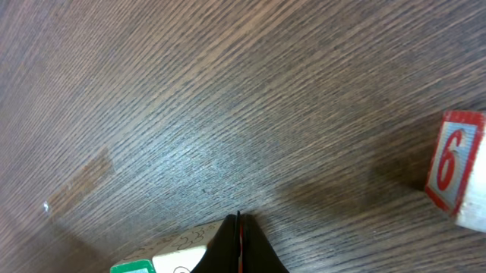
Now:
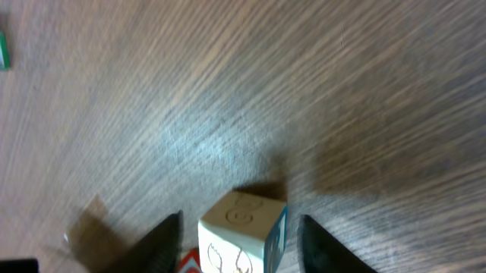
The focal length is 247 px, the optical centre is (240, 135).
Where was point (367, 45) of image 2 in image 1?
out of view
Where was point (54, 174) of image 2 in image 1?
[52, 123]
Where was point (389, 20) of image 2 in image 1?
out of view
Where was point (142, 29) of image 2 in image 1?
out of view
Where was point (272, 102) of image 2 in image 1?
[385, 28]
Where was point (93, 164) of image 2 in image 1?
[110, 109]
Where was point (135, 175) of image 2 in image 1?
[166, 123]
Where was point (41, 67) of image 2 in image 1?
out of view
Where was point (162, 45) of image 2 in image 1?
out of view
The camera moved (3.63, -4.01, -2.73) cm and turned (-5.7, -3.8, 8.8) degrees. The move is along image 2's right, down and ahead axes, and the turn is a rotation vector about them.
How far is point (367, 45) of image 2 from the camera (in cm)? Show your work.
Same point in image 1: out of view, so can't triangulate
Estimated depth ≈ 8.6 cm
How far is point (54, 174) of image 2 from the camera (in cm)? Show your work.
Same point in image 1: (52, 123)
Lens distortion: small
Corrected for the turn = (52, 123) rotated by (5.7, 3.8, -8.8) degrees = (74, 126)
Shift in y = 126 - 174 = -48 px
Pixels from centre = 126 - 135 = -9 px
Depth = (focal length × move down - pixels from centre × move ahead) / shift = (247 × (-4.01) - (-9) × (-2.73)) / (-48) = (-990.47 - 24.57) / (-48) = -1015.04 / (-48) = 21.1 cm
